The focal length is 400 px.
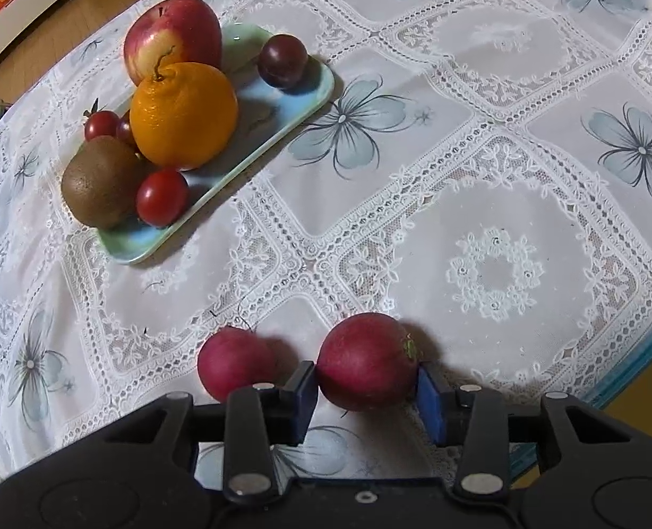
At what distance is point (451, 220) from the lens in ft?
0.606

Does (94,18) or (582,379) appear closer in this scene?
(582,379)

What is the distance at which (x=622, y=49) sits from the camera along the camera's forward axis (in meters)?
0.205

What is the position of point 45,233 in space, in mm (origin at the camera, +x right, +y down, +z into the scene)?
(-223, -26, 254)

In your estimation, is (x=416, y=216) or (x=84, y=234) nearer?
(x=416, y=216)

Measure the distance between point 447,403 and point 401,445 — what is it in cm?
7.2

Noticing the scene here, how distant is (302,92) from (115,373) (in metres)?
0.209

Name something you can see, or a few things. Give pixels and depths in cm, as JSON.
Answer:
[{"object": "tray", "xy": [145, 255], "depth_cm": 21.9}, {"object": "loose radish", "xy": [233, 360], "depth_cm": 16.0}]

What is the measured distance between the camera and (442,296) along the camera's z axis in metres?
0.173

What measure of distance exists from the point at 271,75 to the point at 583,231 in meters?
0.207

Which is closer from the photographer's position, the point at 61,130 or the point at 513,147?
the point at 513,147

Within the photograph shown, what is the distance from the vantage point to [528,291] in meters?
0.163

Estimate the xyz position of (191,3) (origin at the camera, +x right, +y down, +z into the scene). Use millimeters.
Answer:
(-97, -177, 217)

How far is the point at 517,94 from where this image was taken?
0.665 ft

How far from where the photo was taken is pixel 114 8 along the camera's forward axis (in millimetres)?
1328

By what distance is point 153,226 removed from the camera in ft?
0.722

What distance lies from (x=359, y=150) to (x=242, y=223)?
7.7 cm

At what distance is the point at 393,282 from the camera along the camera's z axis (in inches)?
7.20
